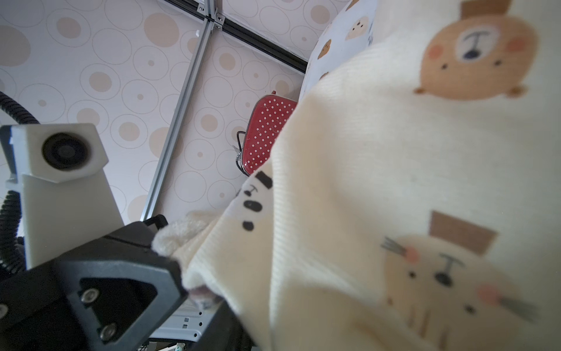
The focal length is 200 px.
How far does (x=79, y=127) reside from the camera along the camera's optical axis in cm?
12.2

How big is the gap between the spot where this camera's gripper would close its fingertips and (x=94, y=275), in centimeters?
9.6

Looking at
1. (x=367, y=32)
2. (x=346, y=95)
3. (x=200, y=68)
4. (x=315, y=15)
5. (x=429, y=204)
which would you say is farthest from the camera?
(x=200, y=68)

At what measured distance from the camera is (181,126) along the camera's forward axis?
660 millimetres

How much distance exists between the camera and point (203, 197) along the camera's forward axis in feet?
2.304

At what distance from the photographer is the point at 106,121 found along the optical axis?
0.599 metres

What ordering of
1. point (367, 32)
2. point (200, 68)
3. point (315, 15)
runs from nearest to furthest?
point (367, 32) < point (315, 15) < point (200, 68)

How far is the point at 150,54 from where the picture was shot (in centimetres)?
63.1

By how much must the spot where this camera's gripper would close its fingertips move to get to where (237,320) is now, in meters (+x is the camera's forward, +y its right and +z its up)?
(-0.026, -0.015, 0.003)

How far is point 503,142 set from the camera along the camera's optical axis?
0.202 ft

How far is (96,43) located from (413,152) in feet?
2.827

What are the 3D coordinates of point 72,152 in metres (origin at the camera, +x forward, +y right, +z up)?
(0.121, -0.128, 0.013)

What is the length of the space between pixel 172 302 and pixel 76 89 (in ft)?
2.560

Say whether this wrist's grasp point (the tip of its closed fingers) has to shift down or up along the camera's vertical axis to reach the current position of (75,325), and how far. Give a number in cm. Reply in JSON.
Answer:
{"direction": "down", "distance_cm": 3.1}

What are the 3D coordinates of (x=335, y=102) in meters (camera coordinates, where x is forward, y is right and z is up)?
(0.096, 0.028, 0.033)

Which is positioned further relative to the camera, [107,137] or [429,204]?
[107,137]

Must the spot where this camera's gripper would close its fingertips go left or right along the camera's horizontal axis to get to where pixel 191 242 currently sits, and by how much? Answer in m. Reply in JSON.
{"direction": "left", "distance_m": 0.042}

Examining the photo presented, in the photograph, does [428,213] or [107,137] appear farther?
[107,137]

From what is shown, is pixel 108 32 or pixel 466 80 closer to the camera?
pixel 466 80

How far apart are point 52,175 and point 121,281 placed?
0.069 m

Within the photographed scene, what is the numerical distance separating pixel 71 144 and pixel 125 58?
2.232ft

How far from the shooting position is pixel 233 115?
0.733 metres

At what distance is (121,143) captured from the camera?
24.12 inches

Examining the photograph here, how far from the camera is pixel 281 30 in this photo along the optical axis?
691 millimetres

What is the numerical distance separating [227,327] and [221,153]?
2.280 feet

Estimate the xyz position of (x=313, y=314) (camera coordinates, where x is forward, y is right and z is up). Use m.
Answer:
(0.065, 0.012, -0.043)

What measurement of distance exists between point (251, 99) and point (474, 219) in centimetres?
76.5
